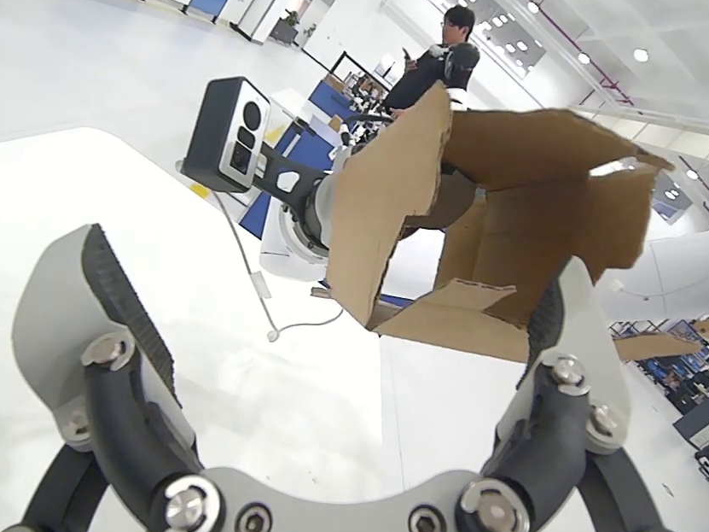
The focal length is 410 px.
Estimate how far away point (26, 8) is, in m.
2.52
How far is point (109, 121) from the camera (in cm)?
217.5
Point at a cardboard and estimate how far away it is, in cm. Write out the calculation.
Pixel: (541, 212)
Edges: (466, 350), (515, 113)
Apparent size = √((515 − 466)² + (350 − 113)²) = 242 px
True size ≈ 9.0 cm
Depth = focal length × true size ÷ apparent size = 410 × 9.0 ÷ 242 = 15.2 cm
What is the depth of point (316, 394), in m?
0.51
